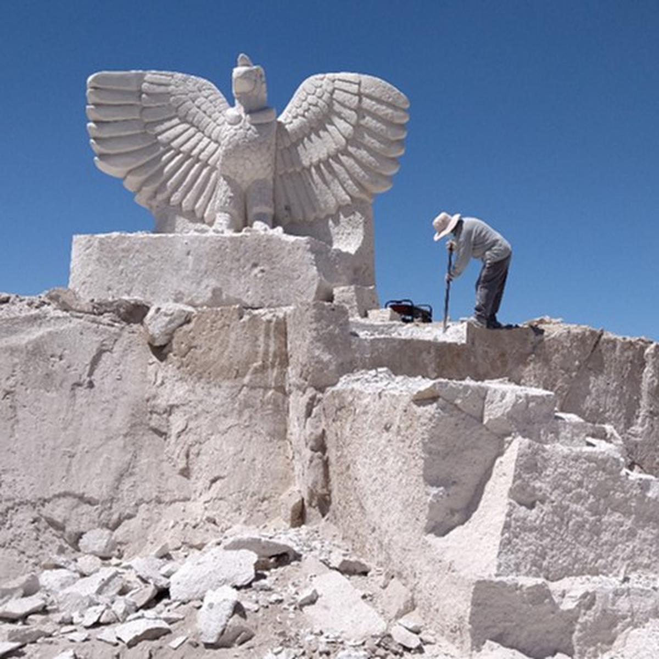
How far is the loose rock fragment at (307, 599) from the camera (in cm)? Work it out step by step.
Edge pixels: (296, 603), (318, 595)
True span ≈ 10.9 cm
Span in the image = √((318 − 296)² + (603 − 595)²) = 23 px
Focal length ≈ 910 px
Distance from the camera = focal length × true span / span in the image = 910 × 10.9 / 23 = 431.3 cm
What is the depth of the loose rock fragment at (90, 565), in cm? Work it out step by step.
Edge pixels: (74, 565), (102, 565)
True span ≈ 15.4 cm
Span in the image = 102 − 74 = 28 px
Distance from the camera = focal length × true span / span in the image = 910 × 15.4 / 28 = 500.5 cm
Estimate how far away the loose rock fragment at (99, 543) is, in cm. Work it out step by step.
Edge pixels: (78, 544), (116, 544)
True span ≈ 22.3 cm
Span in the image = 116 − 78 = 38 px
Distance from the camera = focal length × true span / span in the image = 910 × 22.3 / 38 = 534.0 cm
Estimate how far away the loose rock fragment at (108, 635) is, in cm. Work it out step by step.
Edge pixels: (96, 637), (116, 637)
True span ≈ 9.4 cm
Span in the image = 116 − 96 = 20 px
Distance from the camera = focal length × true span / span in the image = 910 × 9.4 / 20 = 427.7 cm
